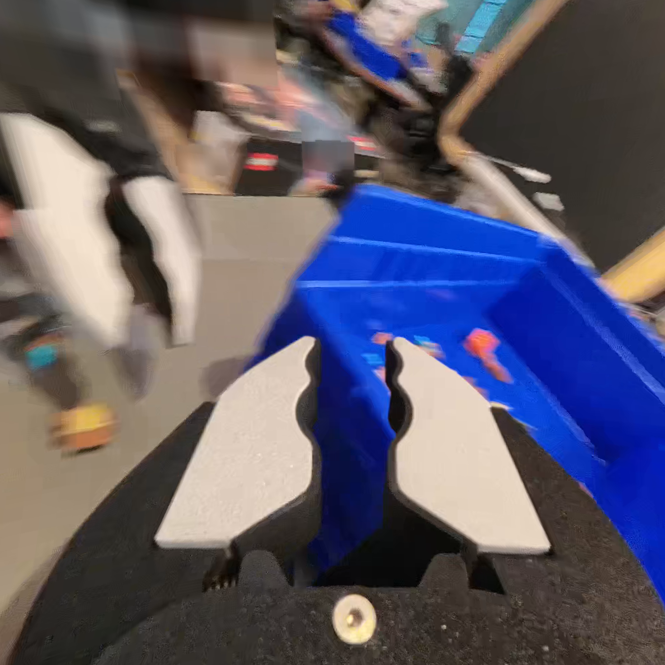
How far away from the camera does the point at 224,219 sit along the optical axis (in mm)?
410

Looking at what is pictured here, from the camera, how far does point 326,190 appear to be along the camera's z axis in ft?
1.816

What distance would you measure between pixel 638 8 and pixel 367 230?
1.661 ft

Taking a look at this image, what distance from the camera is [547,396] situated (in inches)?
13.75

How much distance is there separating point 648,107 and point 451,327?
0.345 meters

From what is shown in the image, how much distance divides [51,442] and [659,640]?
0.251 metres

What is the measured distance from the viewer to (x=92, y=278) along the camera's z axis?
15.5 cm

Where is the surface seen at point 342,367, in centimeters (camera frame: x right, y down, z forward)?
(0.5, 1.7, 16.6)

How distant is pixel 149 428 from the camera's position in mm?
229

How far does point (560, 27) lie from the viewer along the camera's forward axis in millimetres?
452

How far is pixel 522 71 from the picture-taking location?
1.551 ft

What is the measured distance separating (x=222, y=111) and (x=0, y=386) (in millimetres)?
345

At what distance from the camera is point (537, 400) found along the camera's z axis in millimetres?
334

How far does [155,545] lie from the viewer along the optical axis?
61mm

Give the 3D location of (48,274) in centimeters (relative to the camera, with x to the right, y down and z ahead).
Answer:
(-10.8, -2.1, 15.0)

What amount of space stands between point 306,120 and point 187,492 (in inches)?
21.24

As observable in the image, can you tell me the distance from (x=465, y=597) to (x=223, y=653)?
0.033 meters

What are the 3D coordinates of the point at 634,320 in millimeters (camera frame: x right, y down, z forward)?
(267, -10, 306)
